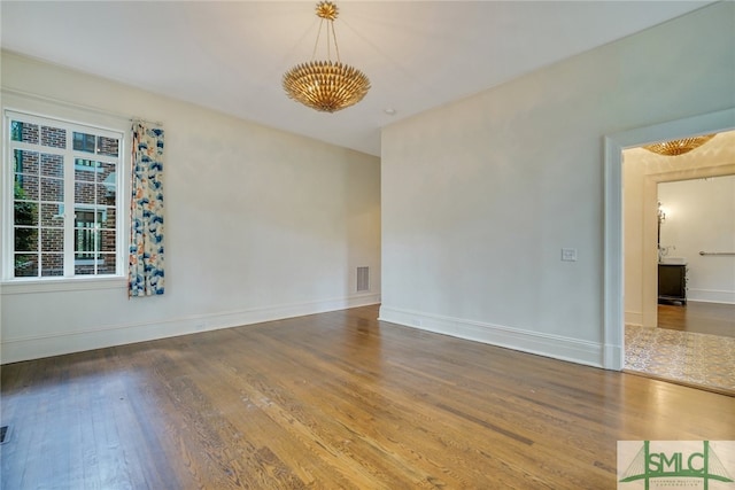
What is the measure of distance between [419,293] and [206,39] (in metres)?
4.16

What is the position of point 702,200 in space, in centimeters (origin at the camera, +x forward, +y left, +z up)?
(750, -765, 102)

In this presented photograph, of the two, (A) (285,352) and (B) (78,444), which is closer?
(B) (78,444)

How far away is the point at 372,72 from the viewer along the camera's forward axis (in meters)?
3.89

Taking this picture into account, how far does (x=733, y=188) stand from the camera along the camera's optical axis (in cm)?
716

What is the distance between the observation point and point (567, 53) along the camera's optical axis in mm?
3537

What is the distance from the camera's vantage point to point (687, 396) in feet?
9.04

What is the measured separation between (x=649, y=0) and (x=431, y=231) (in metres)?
3.23

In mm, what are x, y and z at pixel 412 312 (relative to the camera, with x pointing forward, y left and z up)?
(5227, -722, -1079)

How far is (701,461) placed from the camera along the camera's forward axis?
6.28 ft

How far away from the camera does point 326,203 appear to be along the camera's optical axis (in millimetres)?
6578

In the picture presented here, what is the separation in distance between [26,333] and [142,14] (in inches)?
143

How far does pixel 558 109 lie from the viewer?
3748 millimetres

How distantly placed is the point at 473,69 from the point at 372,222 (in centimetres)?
405

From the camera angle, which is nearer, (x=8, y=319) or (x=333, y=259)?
(x=8, y=319)

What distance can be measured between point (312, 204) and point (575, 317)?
15.1 feet

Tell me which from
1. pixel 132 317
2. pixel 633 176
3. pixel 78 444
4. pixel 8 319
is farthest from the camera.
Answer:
pixel 633 176

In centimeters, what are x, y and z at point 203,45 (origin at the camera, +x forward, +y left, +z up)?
(337, 168, 205)

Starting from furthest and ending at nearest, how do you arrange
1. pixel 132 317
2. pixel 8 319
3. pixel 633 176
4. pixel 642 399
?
pixel 633 176 → pixel 132 317 → pixel 8 319 → pixel 642 399

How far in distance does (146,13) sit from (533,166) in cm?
425

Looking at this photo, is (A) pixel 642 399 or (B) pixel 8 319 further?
(B) pixel 8 319

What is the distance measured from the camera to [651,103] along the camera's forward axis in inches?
125

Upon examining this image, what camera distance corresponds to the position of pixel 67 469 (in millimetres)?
1889
